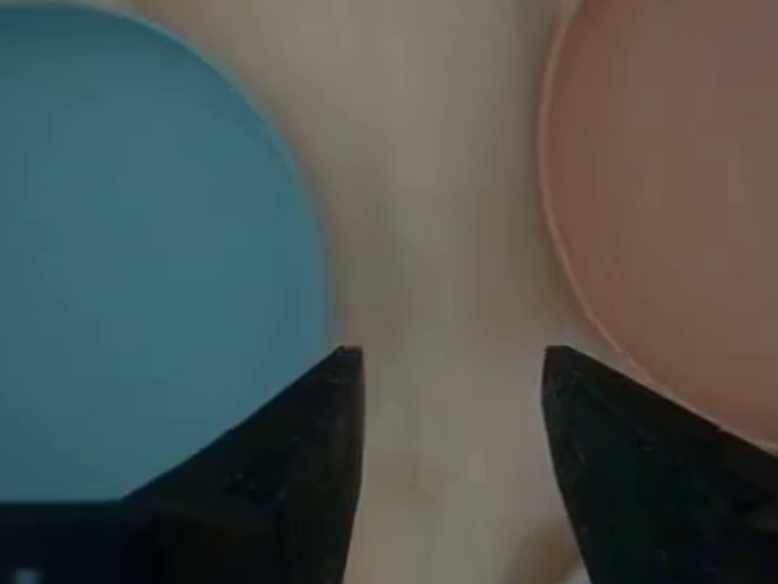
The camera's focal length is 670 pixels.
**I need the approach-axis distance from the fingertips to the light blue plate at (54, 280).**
11.7 cm

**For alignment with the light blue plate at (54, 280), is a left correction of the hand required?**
Yep

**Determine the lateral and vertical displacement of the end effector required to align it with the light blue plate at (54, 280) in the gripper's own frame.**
Left 13.1 cm / down 2.7 cm

